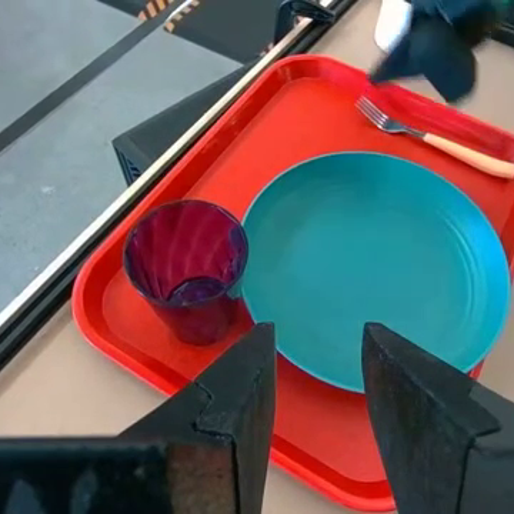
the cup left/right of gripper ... left
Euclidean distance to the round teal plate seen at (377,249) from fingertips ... 0.369 m
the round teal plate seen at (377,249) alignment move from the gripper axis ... right by 0.089 m, then down by 0.092 m
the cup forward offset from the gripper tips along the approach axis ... 0.286 m
